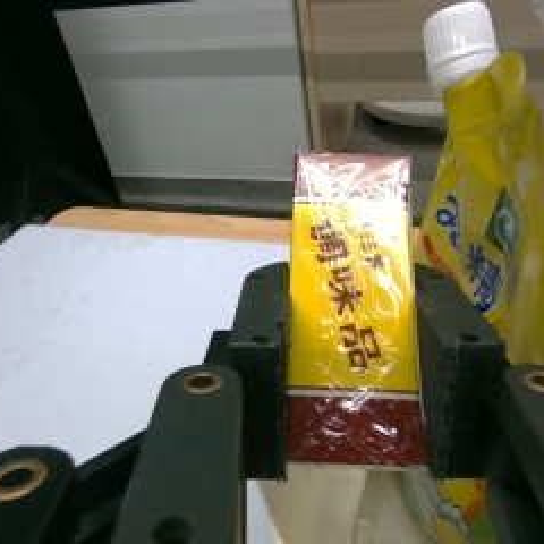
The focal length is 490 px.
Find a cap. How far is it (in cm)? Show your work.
Location: (456, 30)
Endpoints: (428, 56), (496, 39)
Size in the image = √((496 - 428)² + (56 - 39)²) = 70 px
True size ≈ 1.9 cm
Depth = focal length × true size / size in the image = 490 × 1.9 / 70 = 13.3 cm
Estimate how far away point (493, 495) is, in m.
0.074
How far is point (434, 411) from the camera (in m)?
0.083
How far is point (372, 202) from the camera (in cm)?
10.8
